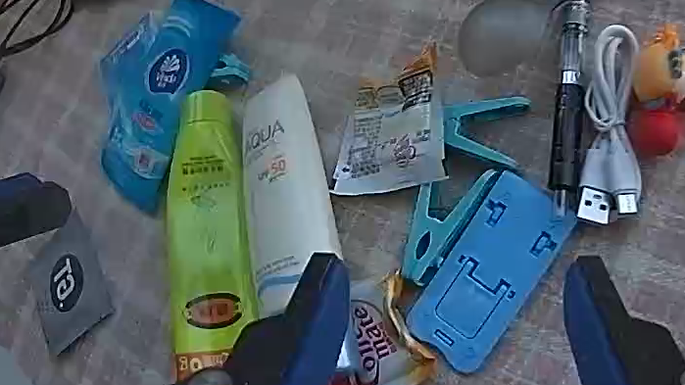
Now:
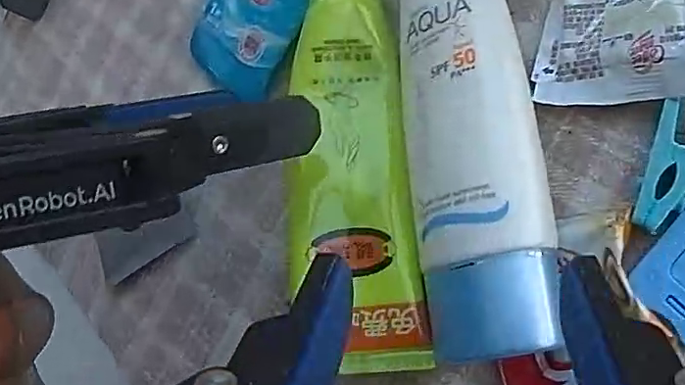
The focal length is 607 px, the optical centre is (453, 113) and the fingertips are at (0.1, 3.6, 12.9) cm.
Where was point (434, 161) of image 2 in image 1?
[261, 242]
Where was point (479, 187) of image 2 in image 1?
[288, 258]
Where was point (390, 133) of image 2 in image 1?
[239, 224]
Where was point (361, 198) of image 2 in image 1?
[218, 272]
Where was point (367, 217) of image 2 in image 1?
[223, 285]
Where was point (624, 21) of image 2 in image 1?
[392, 128]
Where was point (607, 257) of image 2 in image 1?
[384, 304]
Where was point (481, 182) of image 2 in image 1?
[290, 255]
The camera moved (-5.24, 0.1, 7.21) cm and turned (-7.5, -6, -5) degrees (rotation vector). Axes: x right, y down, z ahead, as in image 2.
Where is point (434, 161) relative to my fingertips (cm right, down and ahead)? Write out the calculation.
Match in image 1: (261, 242)
Lens distortion: too large to triangulate
Depth ≈ 18.5 cm
Right of the camera = (x - centre x) · depth / focal length = (434 - 453) · 18.5 / 607 = -0.6 cm
Down from the camera = (y - centre y) · depth / focal length = (161 - 113) · 18.5 / 607 = 1.5 cm
From the fingertips = (right, down, depth) - fingertips = (-0.6, 1.5, 18.5) - (0.1, 3.6, 12.9) = (-0.7, -2.1, 5.6) cm
Would the fingertips close on that exact spot? no
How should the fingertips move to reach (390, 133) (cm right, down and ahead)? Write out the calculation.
Match in image 1: (239, 224)
Lens distortion: too large to triangulate
Depth ≈ 20.3 cm
Right of the camera = (x - centre x) · depth / focal length = (390 - 453) · 20.3 / 607 = -2.1 cm
Down from the camera = (y - centre y) · depth / focal length = (133 - 113) · 20.3 / 607 = 0.7 cm
From the fingertips = (right, down, depth) - fingertips = (-2.1, 0.7, 20.3) - (0.1, 3.6, 12.9) = (-2.2, -2.9, 7.4) cm
Would the fingertips close on that exact spot? no
